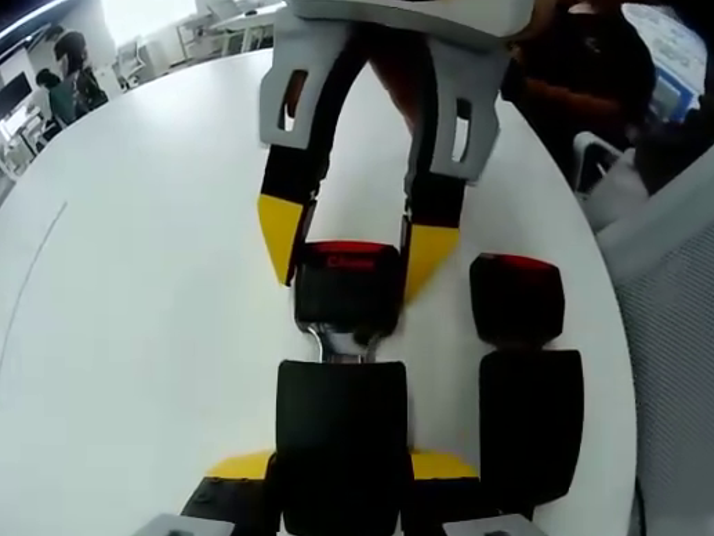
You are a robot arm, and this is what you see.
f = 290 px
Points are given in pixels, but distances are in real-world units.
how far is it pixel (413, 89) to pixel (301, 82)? Approximately 55 mm.
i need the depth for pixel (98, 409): Depth: 112 mm.
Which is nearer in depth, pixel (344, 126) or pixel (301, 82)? Pixel (301, 82) is nearer the lens.
